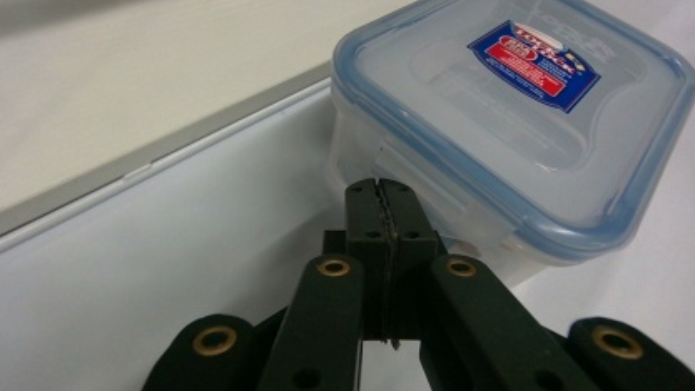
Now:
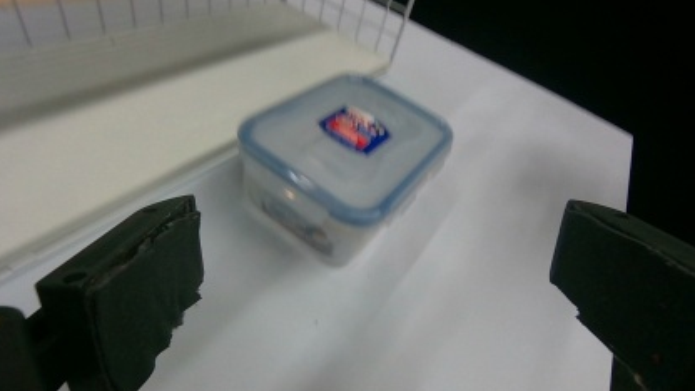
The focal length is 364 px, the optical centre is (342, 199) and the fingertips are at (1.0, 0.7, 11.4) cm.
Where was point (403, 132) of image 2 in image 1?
[616, 71]
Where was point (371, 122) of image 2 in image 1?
[559, 50]
